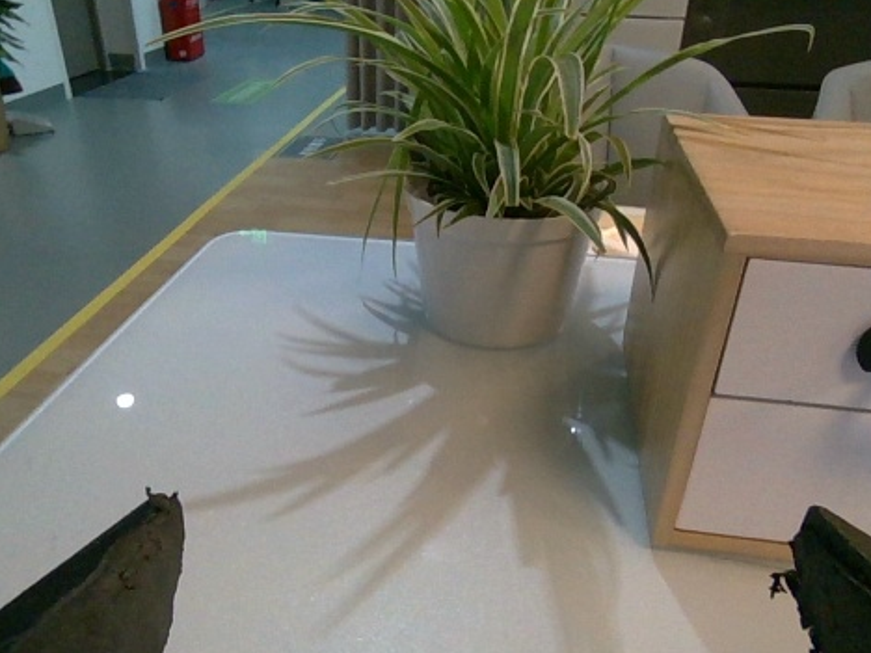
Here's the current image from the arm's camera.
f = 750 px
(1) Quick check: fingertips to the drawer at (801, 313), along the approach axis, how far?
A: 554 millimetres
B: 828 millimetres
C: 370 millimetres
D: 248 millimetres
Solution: D
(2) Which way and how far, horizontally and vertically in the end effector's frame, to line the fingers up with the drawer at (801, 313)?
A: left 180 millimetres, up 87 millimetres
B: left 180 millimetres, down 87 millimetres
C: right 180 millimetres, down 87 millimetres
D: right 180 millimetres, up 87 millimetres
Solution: C
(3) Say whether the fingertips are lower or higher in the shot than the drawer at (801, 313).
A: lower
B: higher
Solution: A
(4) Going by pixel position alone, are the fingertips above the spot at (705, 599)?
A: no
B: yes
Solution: B
